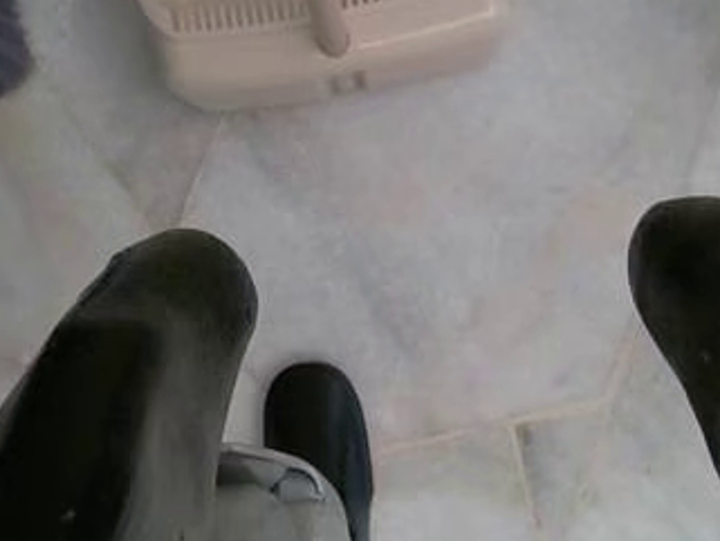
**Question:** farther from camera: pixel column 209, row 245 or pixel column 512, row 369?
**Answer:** My answer is pixel column 512, row 369.

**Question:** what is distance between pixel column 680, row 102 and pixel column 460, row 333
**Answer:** They're about 23.1 cm apart.

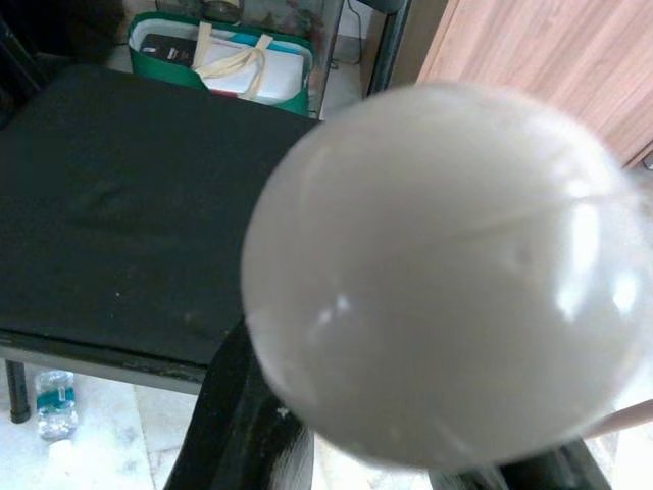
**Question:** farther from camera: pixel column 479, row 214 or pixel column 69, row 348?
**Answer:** My answer is pixel column 69, row 348.

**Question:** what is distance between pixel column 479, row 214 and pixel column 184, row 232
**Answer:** They're about 38.7 cm apart.

